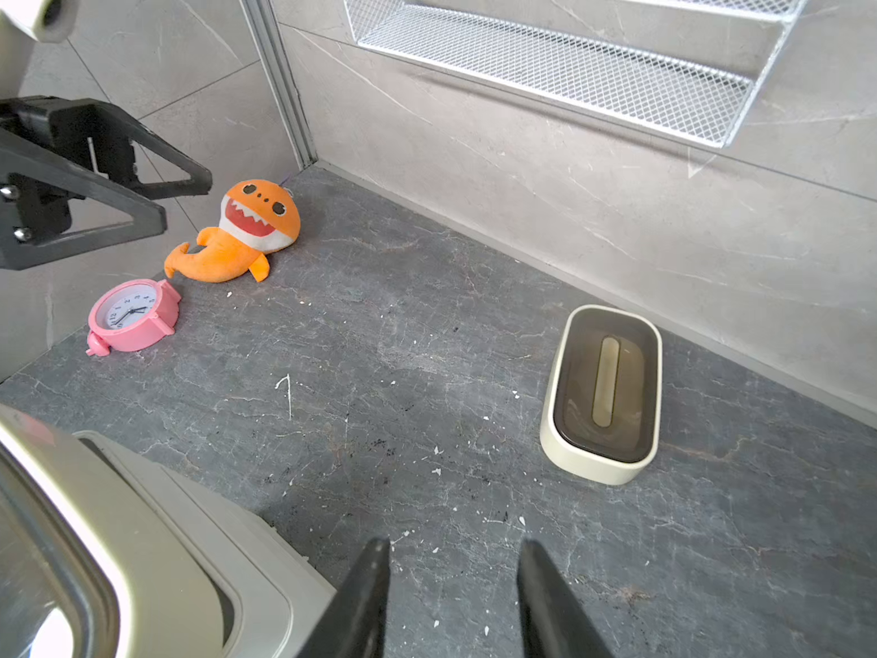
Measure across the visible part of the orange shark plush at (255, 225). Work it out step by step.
True span ≈ 19.3 cm
Opposite edges: (203, 281), (287, 191)
Span in the image = √((287 - 203)² + (281 - 191)²) = 123 px
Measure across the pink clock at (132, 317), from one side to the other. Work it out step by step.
True span ≈ 10.6 cm
Opposite edges: (127, 282), (137, 350)
Span in the image = √((137 - 127)² + (350 - 282)²) = 69 px
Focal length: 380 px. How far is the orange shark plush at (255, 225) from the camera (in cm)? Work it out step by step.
Distance = focal length · true span / span in the image = 380 · 19.3 / 123 = 59.6 cm
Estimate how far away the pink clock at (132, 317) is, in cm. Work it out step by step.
Distance = focal length · true span / span in the image = 380 · 10.6 / 69 = 58.4 cm
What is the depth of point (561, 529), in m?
0.427
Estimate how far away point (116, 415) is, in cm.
51.9
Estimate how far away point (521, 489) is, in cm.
45.2
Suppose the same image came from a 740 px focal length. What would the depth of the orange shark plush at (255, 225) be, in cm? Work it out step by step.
Distance = focal length · true span / span in the image = 740 · 19.3 / 123 = 116.1 cm
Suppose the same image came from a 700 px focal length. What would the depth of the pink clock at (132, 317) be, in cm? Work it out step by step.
Distance = focal length · true span / span in the image = 700 · 10.6 / 69 = 107.5 cm
